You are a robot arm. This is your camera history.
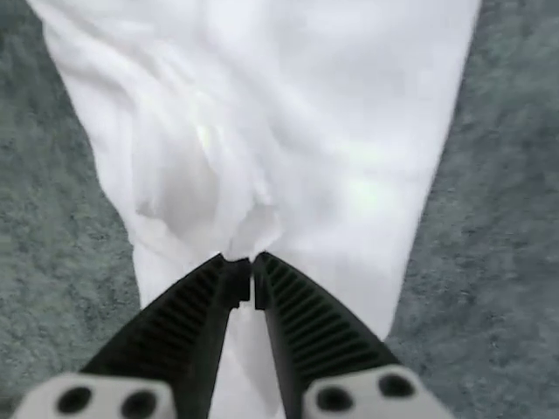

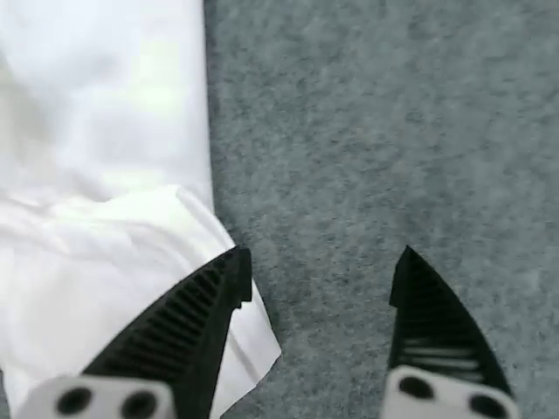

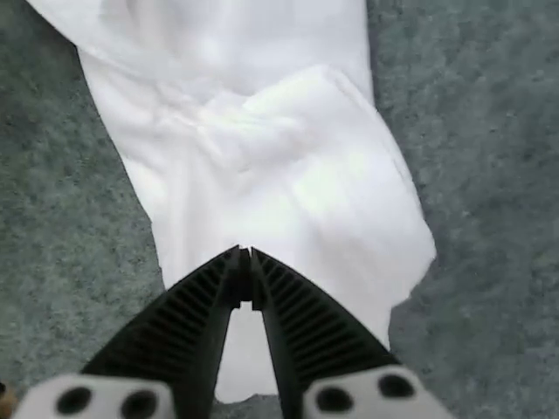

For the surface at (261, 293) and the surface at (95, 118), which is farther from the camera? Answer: The surface at (95, 118).
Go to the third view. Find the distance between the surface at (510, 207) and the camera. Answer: 17.2 cm.
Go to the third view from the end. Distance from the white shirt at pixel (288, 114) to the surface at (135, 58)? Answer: 4.8 cm.
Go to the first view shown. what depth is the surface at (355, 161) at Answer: 12.8 cm.
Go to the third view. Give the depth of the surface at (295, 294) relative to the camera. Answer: 10.6 cm.
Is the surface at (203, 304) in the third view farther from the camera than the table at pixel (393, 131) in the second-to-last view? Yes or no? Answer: No.
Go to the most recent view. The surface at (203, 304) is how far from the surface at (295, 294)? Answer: 2.4 cm.
